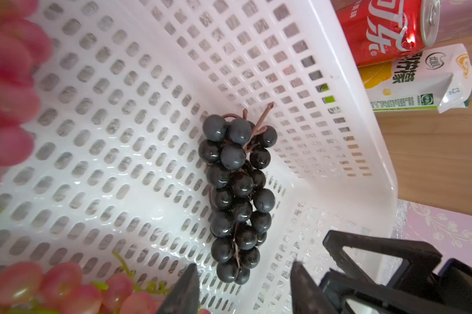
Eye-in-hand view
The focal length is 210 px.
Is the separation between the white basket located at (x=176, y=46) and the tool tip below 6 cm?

No

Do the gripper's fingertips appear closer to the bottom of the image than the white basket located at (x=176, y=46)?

Yes

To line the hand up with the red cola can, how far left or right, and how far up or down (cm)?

right by 13.4 and up by 10.1

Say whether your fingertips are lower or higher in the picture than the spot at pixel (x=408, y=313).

Higher

